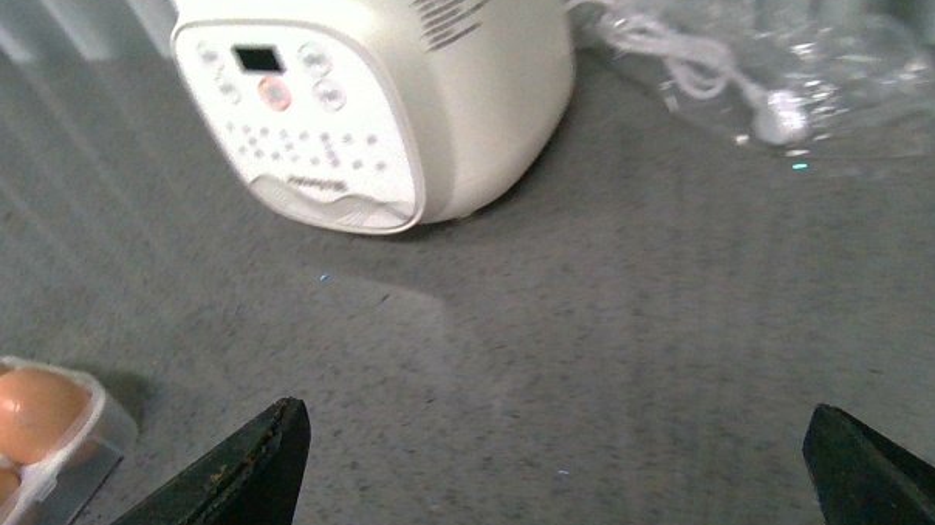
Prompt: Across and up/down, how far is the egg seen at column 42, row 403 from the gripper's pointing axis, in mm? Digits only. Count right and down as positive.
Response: (-223, 123)

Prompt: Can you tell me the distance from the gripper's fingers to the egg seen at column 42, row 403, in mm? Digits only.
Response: 292

